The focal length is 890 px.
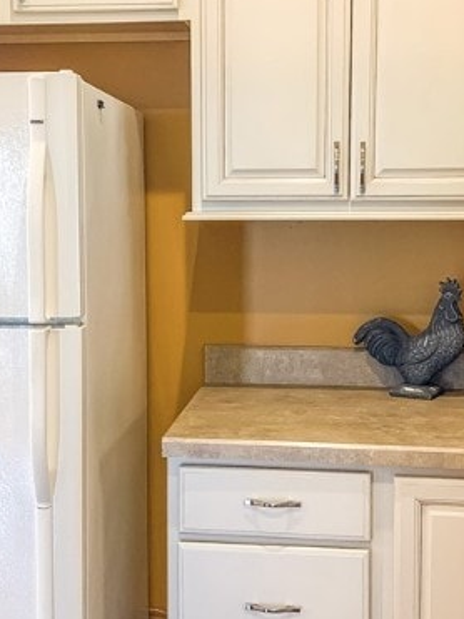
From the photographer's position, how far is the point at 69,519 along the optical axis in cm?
181

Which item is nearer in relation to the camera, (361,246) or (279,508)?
(279,508)

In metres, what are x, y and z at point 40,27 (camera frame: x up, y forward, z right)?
(0.73, 2.27, -0.49)

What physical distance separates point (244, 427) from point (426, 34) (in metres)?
0.99

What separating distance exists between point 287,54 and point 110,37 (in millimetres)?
576

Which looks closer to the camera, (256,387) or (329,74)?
(329,74)

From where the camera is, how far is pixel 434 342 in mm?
2281

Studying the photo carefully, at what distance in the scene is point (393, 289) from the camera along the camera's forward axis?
2.42m

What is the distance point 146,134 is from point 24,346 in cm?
90

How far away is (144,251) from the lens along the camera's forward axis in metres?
2.45

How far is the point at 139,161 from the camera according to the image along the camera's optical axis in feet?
7.79

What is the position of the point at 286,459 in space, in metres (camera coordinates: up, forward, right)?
(-0.32, 1.91, 0.12)

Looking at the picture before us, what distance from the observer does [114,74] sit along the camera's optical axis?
244 centimetres

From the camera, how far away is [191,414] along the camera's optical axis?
2133mm

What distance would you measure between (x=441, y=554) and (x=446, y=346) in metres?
0.58

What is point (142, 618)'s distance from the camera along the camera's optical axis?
8.05 ft

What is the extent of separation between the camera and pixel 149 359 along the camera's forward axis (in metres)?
2.51

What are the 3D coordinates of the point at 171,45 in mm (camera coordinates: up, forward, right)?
(725, 2421, -168)

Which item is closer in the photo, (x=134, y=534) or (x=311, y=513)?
(x=311, y=513)

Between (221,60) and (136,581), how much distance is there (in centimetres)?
136

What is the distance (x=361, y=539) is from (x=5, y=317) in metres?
0.89
